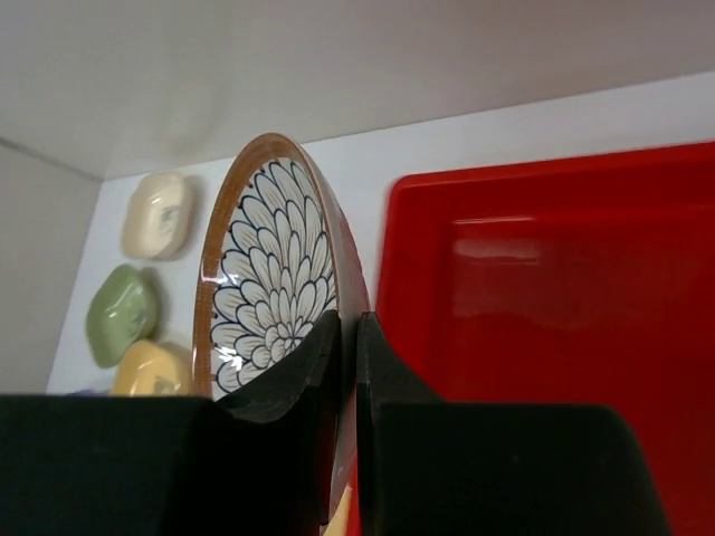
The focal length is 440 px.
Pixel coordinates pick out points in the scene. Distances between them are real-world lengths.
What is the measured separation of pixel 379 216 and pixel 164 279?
38.5 cm

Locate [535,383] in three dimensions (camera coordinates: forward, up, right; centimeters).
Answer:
(37.0, -10.1, 14.3)

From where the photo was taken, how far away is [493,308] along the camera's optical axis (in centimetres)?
40.4

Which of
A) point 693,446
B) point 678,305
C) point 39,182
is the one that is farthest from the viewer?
point 39,182

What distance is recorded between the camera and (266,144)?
20.9 cm

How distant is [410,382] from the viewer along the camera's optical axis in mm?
85

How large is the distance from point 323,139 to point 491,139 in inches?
8.89

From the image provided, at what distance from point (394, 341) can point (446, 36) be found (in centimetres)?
26.4

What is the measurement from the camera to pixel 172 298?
66.0 centimetres

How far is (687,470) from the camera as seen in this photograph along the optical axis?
0.30 meters

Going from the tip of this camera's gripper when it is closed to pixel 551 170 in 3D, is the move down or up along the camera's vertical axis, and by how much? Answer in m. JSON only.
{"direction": "up", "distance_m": 0.091}

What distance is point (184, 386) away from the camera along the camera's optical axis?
1.948 feet

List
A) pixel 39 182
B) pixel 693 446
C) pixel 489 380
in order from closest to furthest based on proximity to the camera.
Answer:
1. pixel 693 446
2. pixel 489 380
3. pixel 39 182

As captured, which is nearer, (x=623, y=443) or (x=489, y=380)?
(x=623, y=443)

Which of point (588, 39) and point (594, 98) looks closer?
point (588, 39)

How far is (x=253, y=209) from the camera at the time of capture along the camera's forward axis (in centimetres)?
22.7

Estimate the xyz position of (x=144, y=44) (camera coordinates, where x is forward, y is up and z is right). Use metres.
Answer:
(0.426, 0.217, -0.219)

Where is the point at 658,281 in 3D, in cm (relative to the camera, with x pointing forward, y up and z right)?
(34.2, -1.4, 22.9)

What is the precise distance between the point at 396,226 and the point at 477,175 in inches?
3.26

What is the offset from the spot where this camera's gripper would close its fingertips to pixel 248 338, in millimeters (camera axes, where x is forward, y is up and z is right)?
(78, -19, -56)

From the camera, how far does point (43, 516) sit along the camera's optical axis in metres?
0.03

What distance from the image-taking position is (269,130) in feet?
1.87

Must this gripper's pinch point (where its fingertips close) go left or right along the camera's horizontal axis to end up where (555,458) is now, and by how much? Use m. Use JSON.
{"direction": "right", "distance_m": 0.019}

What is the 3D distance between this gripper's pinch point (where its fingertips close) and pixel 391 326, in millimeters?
239

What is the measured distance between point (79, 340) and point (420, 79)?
732 mm

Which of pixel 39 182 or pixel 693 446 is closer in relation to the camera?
pixel 693 446

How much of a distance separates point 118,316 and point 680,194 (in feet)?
2.52
